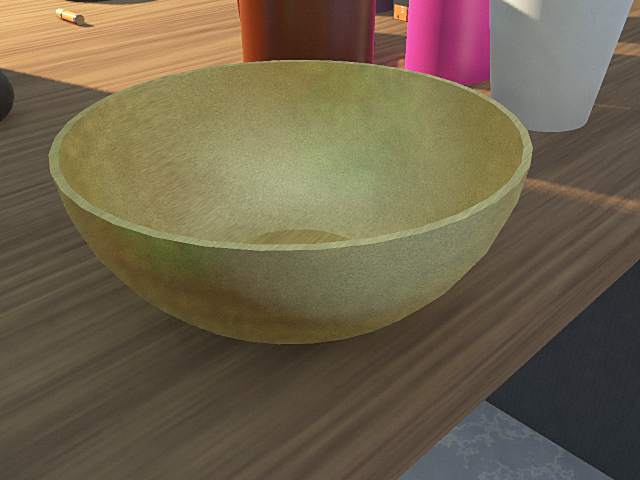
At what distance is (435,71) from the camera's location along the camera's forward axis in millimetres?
498

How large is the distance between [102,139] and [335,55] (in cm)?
18.6

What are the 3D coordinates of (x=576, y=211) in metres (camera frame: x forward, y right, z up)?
(0.330, 0.130, 0.014)

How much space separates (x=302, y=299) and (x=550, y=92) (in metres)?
0.28

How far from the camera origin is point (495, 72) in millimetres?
424

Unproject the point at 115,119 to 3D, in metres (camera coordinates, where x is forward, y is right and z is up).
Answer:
(0.276, -0.087, 0.051)

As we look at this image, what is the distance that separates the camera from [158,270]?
7.33 inches

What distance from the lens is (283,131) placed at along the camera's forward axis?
1.067 ft

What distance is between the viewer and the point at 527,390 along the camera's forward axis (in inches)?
52.97

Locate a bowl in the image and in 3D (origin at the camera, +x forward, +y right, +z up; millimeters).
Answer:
(291, 188), at (322, -14, 25)

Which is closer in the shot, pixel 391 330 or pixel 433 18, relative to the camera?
pixel 391 330

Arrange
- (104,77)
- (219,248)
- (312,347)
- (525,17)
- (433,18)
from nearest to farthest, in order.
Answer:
(219,248), (312,347), (525,17), (433,18), (104,77)

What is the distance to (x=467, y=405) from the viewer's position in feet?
0.81

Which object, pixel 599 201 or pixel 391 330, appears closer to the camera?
pixel 391 330

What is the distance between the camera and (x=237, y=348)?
0.24m

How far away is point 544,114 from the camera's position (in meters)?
0.41

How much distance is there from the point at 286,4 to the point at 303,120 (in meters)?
0.10

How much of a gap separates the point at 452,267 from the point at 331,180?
133 millimetres
